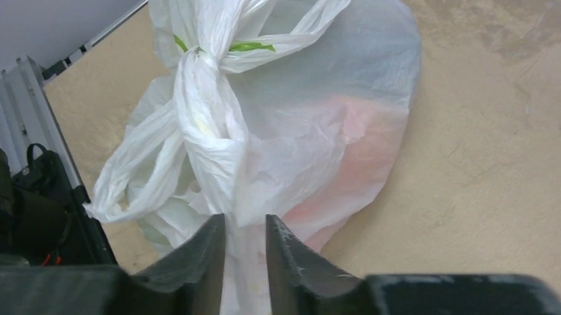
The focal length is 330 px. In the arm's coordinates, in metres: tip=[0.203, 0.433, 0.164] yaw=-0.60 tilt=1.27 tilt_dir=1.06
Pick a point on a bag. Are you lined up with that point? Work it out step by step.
Bag: pixel (264, 131)
Going straight down, the gripper lands at: (296, 268)
Gap right in the picture ~ 0.004 m
Gap up in the picture ~ 0.063 m
Picture right, in the arm's axes = (cos(yaw), sin(yaw)) = (cos(-0.60), sin(-0.60)) = (0.825, -0.565)
Picture up, in the arm's axes = (-sin(yaw), cos(yaw)) = (0.565, 0.825)
Move = gap right * picture right + gap up * picture up = 0.004 * (0.825, -0.565) + 0.063 * (0.565, 0.825) = (0.039, 0.050) m
New position = tip + move = (0.203, 0.433) + (0.039, 0.050) = (0.242, 0.483) m
Distance to move = sqrt(0.039**2 + 0.050**2) = 0.063 m
Lined up (within 0.02 m)? 0.063 >= 0.02, so no
